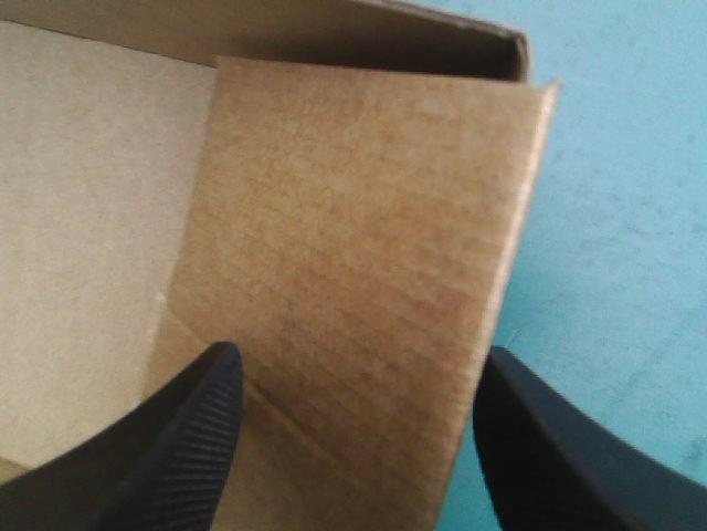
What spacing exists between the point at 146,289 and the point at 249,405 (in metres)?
0.089

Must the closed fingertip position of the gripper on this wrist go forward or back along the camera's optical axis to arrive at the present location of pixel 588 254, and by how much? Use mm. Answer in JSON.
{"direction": "forward", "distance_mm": 65}

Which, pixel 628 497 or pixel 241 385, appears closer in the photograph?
pixel 628 497

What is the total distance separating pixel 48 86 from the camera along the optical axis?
20.6 cm

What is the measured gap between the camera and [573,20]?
0.591ft

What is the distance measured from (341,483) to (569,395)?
112mm

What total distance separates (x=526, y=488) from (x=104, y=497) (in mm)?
65

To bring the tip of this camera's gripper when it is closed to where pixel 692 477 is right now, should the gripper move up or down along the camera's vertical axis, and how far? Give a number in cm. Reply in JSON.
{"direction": "down", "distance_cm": 4.9}

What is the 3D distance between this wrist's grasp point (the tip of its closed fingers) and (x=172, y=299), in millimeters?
100

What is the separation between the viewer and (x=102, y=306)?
0.212 metres

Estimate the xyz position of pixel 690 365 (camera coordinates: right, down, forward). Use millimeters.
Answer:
(114, 42, 186)

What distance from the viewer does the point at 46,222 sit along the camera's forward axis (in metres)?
0.212

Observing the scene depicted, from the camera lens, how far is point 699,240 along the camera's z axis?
18.1 cm

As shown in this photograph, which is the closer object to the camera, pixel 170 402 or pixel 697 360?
pixel 170 402

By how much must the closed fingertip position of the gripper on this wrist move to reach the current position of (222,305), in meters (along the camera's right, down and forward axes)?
(-0.039, -0.013, 0.036)

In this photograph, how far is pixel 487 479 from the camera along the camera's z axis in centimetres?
11.2

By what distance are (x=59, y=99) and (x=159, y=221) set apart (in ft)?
0.194

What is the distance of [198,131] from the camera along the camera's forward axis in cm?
19.8

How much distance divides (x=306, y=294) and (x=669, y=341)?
0.135 m

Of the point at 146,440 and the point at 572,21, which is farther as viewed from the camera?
the point at 572,21

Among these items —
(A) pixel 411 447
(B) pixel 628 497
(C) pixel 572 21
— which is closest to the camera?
(B) pixel 628 497

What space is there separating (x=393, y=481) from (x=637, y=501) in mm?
47

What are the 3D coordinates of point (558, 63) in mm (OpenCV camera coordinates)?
(68, -58, 182)

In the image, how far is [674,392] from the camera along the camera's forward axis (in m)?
0.187

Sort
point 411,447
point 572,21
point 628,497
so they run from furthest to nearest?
point 572,21 → point 411,447 → point 628,497

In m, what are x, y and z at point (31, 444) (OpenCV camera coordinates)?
(-0.130, 0.083, 0.223)

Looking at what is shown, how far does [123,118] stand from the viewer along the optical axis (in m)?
0.203
